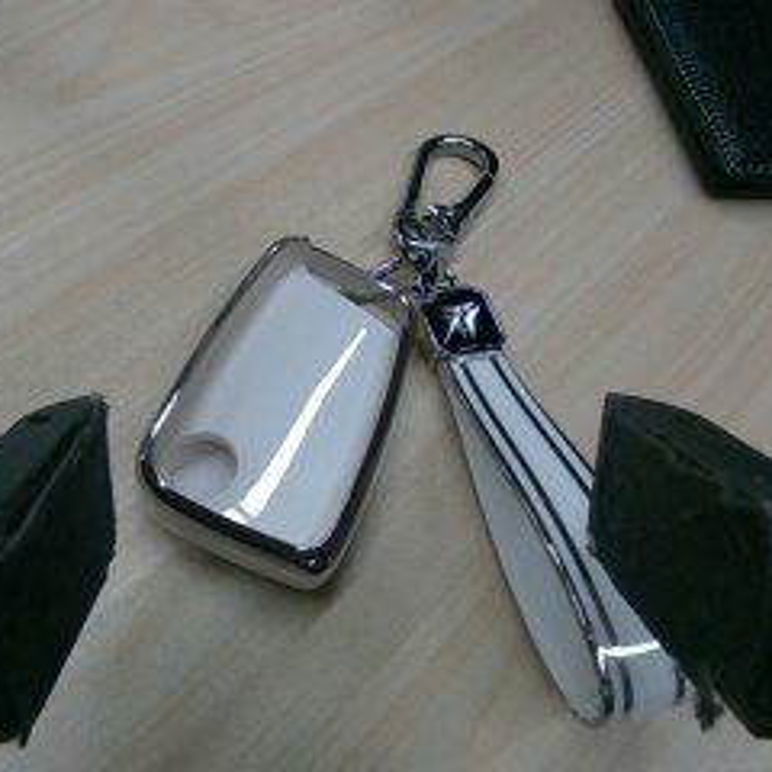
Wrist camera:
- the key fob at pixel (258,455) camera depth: 4.9 inches
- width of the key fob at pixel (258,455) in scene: 1.5 inches
